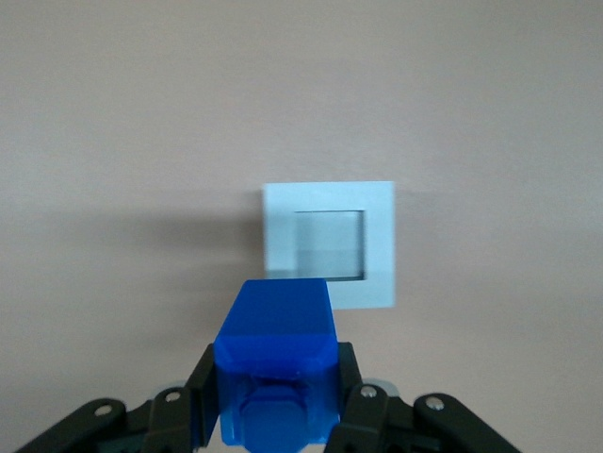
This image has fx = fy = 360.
**distance from camera to the brown table at (114, 142)? Tell me briefly.**
Somewhere near 0.318 meters.

**Would you say the spot at pixel (131, 62) is behind the spot at pixel (106, 438), depth-wise, from the camera's view? Write 1 for yes and 0 for no.**
1

**Estimate how far from the lens the spot at pixel (433, 253) is. Tell me briefly.**
Depth: 0.341 meters.

**Quick one: depth of the spot at pixel (164, 346)? Tell me briefly.**
0.328 meters.

**Looking at this photo, what's the depth of the spot at pixel (68, 343)? Answer in a sentence.**
The depth is 0.322 meters.

**Would the spot at pixel (561, 149) be more than 0.47 meters from the camera in this shot? Write 1 for yes and 0 for no.**
0

**Tell me the distance from the camera to the spot at pixel (45, 53). Answer in a sentence.**
Its depth is about 0.311 meters.

